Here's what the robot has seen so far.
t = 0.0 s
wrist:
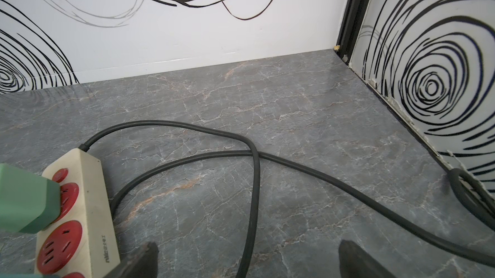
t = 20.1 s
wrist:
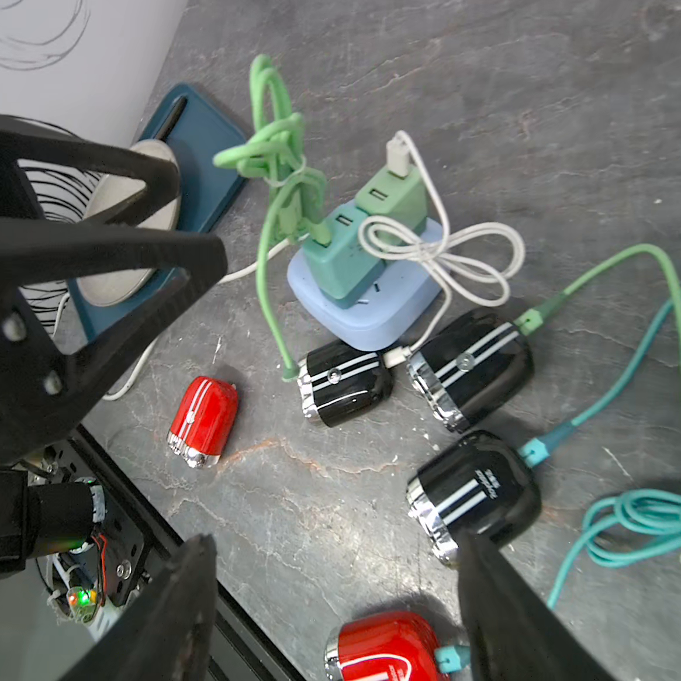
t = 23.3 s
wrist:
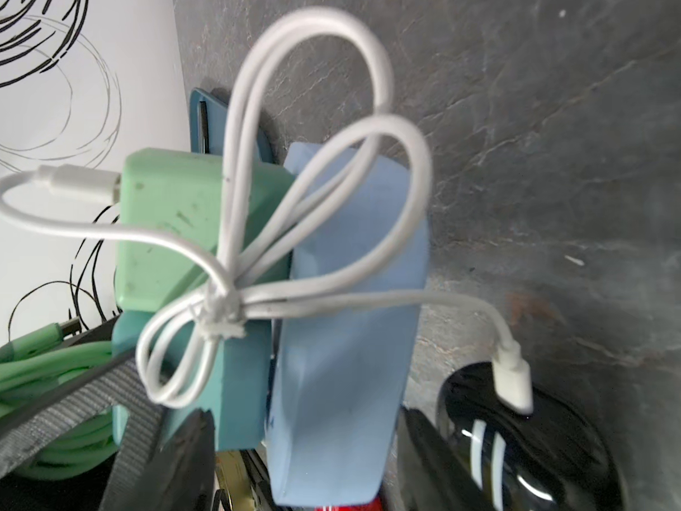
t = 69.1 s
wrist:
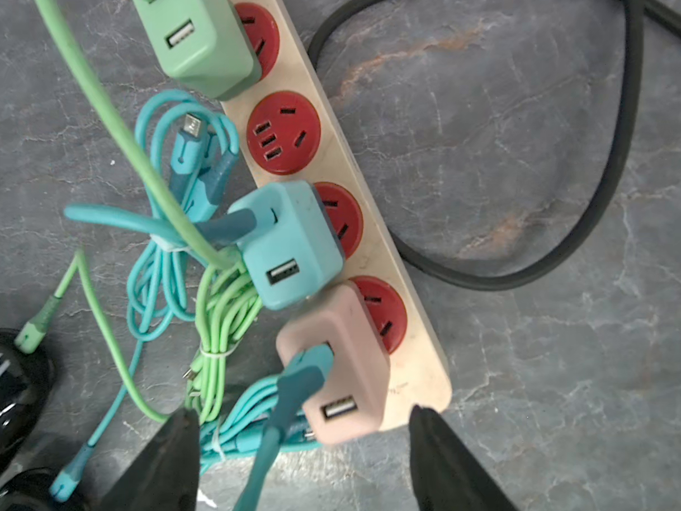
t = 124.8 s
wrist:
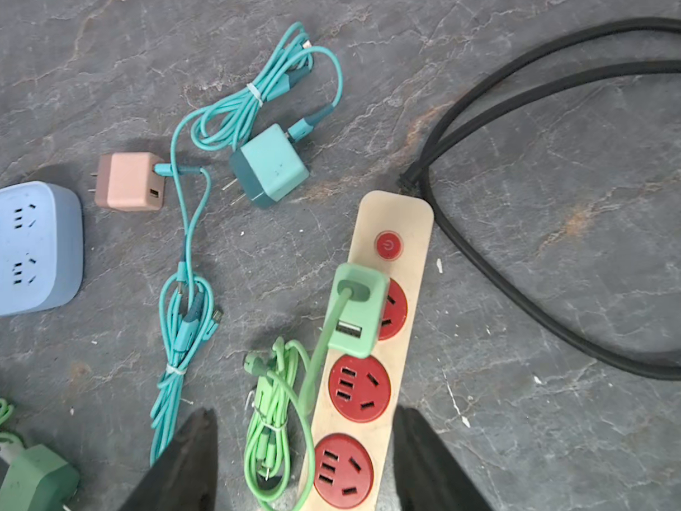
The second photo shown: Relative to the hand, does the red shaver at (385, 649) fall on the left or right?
I'd say right.
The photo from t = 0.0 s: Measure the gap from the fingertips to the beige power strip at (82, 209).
Around 164 millimeters to the beige power strip at (82, 209).
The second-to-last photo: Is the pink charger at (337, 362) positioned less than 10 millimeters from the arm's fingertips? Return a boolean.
false
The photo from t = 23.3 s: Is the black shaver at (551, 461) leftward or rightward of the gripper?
Right, that's it.
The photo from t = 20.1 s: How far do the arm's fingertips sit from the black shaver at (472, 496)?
Approximately 148 millimeters.
